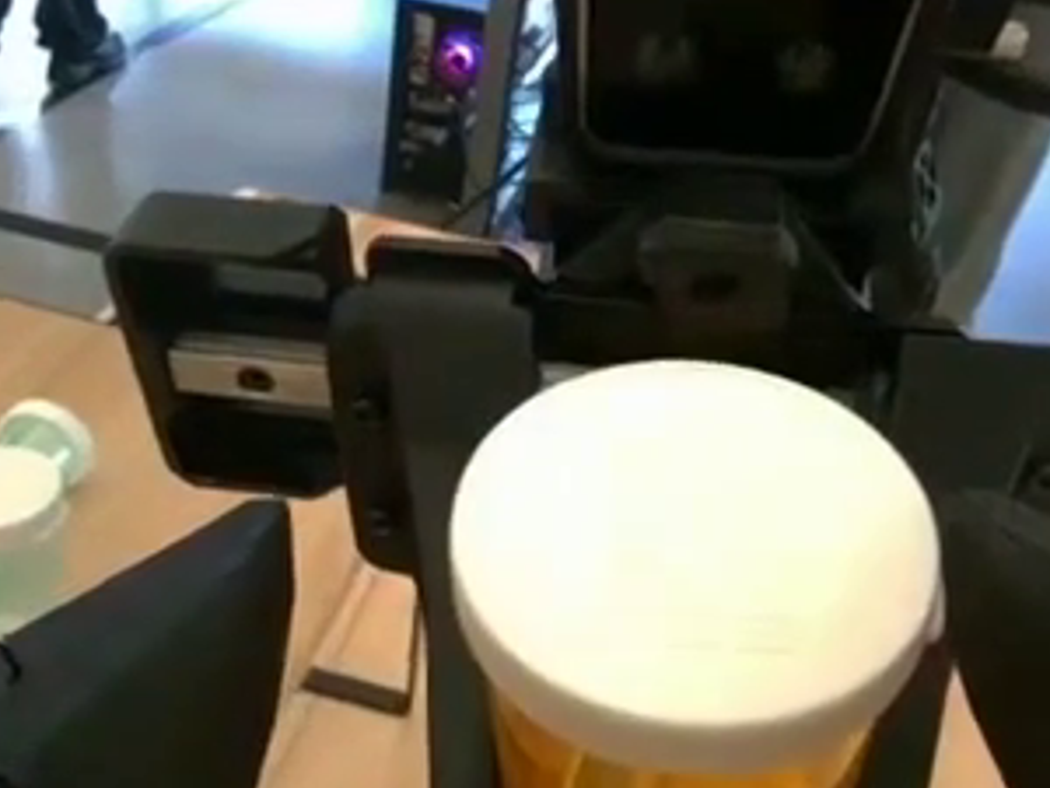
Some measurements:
Input: The white cap @ x=694, y=544: how wide?
A: 4 centimeters B: 2 centimeters
Output: A
Input: Work out how far the white cap @ x=694, y=544 is from the camera's viewpoint.
A: 3 centimeters B: 10 centimeters C: 5 centimeters
Output: B
